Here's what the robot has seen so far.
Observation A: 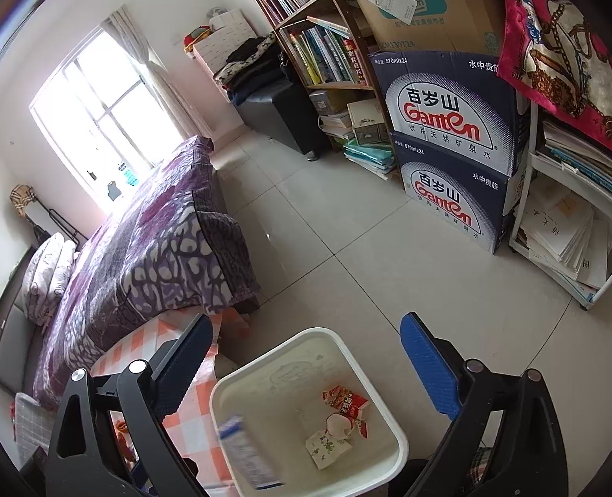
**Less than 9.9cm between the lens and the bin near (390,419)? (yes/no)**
no

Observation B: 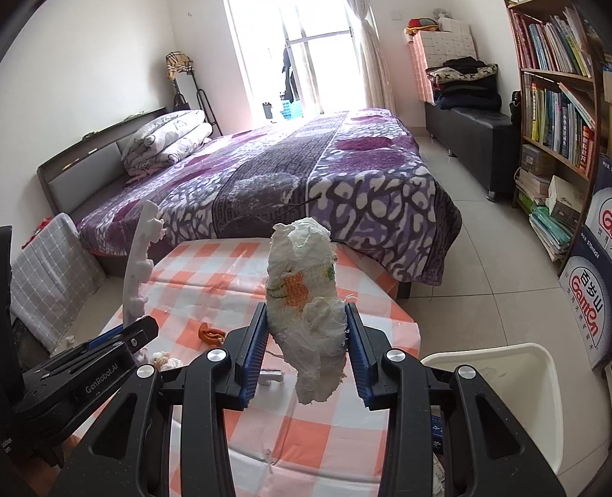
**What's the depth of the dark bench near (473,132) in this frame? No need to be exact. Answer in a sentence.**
The dark bench near (473,132) has a depth from the camera of 90cm.

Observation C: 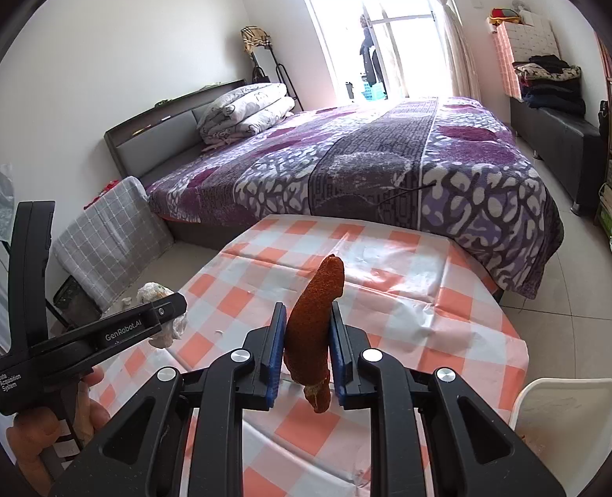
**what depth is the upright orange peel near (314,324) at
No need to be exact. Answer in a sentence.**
The upright orange peel near (314,324) is at a depth of 11cm.

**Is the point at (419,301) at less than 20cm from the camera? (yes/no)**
no

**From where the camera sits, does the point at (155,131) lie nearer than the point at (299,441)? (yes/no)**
no

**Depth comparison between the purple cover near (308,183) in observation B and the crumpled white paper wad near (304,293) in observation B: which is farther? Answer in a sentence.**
Of the two, the purple cover near (308,183) in observation B and the crumpled white paper wad near (304,293) in observation B, the farther is the purple cover.

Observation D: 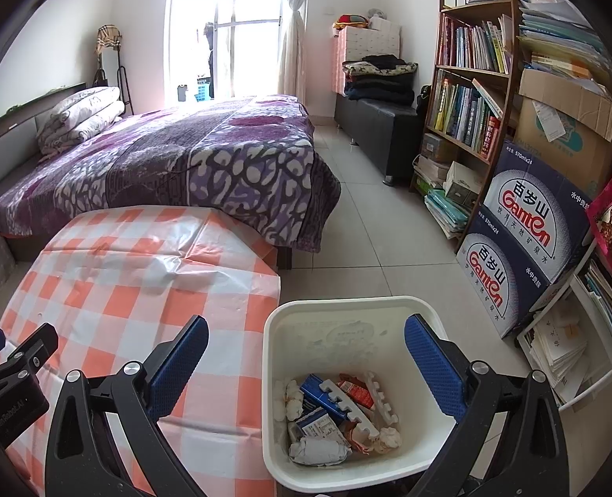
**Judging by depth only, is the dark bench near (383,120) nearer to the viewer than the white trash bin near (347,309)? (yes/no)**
no

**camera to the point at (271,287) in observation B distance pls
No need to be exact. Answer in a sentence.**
Along the camera's viewing axis, the point at (271,287) in observation B is 11cm out.

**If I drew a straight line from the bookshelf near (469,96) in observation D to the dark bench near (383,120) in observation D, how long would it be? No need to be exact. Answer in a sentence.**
The bookshelf near (469,96) in observation D and the dark bench near (383,120) in observation D are 48cm apart.

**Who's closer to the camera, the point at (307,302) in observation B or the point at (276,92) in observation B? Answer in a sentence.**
Between the point at (307,302) in observation B and the point at (276,92) in observation B, the one that comes first in depth is the point at (307,302) in observation B.

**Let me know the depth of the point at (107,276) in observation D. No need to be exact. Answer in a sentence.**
The camera depth at the point at (107,276) in observation D is 30cm.

